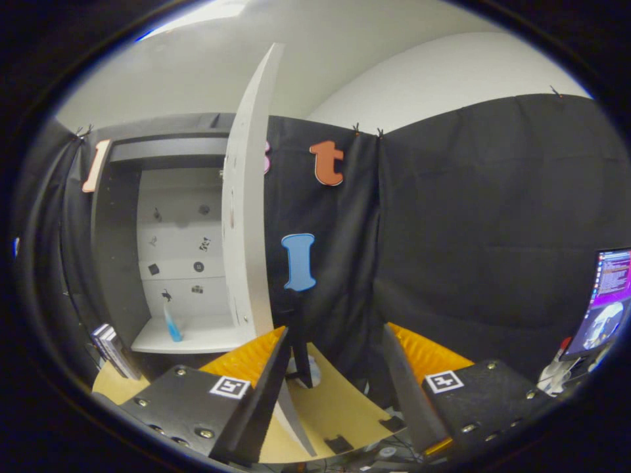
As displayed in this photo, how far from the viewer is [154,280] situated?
1.945 feet

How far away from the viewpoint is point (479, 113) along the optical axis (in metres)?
0.556

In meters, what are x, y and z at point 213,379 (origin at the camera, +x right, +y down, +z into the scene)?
(-0.049, 0.072, 0.068)

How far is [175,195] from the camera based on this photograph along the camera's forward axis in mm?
648

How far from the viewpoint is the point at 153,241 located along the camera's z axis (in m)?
0.606

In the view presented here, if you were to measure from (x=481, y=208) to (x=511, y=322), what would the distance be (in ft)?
1.698

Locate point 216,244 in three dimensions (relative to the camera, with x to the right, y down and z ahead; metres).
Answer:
(-0.351, 0.030, 0.708)

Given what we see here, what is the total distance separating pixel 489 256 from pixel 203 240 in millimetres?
1037

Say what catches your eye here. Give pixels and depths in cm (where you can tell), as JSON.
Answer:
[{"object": "white cabinet", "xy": [180, 263], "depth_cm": 64.7}, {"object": "lit monitor", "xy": [610, 295]}, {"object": "light wooden tabletop", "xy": [331, 407]}]

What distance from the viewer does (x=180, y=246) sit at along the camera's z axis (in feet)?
2.137

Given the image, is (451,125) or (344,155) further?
(344,155)

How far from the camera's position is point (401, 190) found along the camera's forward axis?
3.302ft

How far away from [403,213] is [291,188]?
0.570 meters

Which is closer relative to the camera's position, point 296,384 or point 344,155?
point 296,384

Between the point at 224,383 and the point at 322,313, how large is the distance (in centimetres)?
110.6

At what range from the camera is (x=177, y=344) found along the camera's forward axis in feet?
1.371

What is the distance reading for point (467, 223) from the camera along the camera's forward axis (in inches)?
27.01

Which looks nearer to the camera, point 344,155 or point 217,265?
point 217,265
